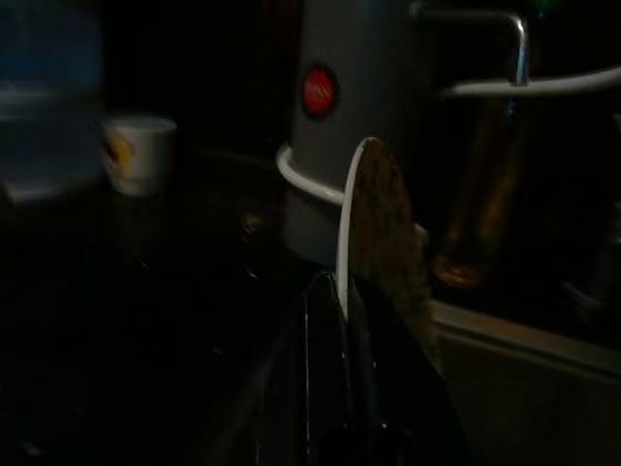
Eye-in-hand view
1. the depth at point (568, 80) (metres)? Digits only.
0.289
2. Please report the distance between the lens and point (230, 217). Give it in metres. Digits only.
0.516
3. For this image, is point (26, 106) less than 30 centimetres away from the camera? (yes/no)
no
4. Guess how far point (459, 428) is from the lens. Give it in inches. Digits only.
2.7
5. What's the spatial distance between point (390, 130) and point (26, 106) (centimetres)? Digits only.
33.9
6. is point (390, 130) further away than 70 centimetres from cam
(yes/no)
no
